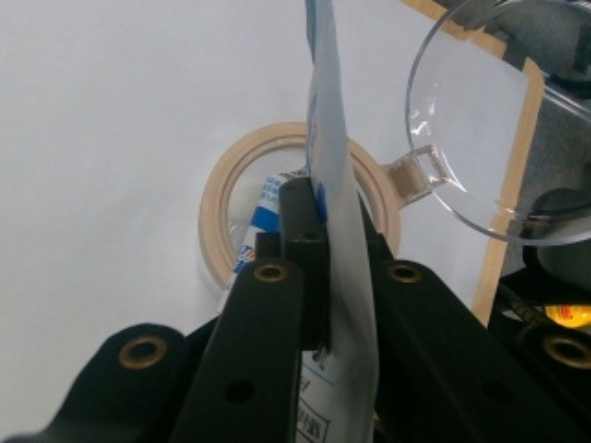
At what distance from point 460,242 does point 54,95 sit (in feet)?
0.91

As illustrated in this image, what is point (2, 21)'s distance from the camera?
23.2 cm

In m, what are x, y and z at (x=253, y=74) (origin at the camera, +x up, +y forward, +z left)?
(0.098, 0.267, 0.028)

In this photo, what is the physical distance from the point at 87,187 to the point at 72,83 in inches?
2.55

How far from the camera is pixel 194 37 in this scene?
0.856ft

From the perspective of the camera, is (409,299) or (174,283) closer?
(409,299)

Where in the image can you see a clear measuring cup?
(543,119)

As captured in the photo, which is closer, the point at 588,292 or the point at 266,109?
the point at 266,109

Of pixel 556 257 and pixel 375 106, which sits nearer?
pixel 375 106

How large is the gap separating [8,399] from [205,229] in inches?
5.86

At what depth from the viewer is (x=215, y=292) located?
9.11 inches

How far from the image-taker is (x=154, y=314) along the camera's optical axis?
0.724 ft

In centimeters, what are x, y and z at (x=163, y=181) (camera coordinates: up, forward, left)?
(2.4, 23.7, 7.9)

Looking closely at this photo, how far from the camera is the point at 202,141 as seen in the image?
0.813 feet

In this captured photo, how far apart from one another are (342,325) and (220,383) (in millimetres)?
36

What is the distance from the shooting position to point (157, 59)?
25.1 centimetres

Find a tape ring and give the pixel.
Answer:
(220,209)

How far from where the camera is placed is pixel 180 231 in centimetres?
23.4

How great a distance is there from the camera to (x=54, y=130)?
0.23 meters
